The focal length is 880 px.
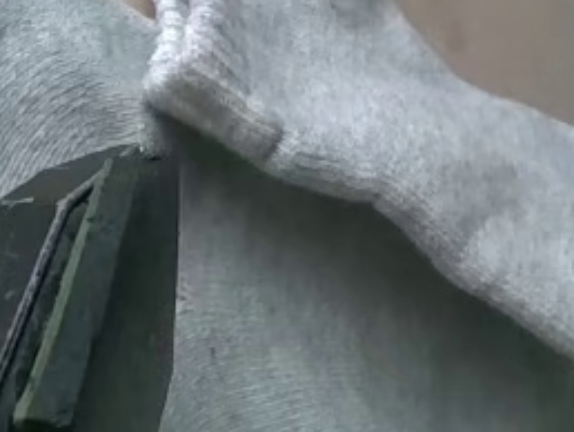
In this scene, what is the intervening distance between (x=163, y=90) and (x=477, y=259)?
2.62 inches

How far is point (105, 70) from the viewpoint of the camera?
0.13 metres

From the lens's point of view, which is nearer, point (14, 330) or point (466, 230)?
point (14, 330)

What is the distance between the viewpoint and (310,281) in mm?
152

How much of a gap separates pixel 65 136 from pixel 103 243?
0.05m

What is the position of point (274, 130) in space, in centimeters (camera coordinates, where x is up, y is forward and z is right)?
(1.3, 13.4, -0.2)

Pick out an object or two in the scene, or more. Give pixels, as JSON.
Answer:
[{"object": "cuffs", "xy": [187, 14]}]

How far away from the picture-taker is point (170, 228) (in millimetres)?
94

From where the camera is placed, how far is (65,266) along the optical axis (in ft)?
0.23

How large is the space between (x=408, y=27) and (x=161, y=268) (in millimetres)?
127

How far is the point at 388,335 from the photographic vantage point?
0.17 metres

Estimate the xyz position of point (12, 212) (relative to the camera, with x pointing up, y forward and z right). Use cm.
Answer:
(0.0, 7.7, -2.4)

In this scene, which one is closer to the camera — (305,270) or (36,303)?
(36,303)

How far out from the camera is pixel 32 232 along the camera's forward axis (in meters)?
0.07

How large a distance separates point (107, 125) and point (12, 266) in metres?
0.06

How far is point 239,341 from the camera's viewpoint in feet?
0.45

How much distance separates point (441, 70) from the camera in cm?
19.9
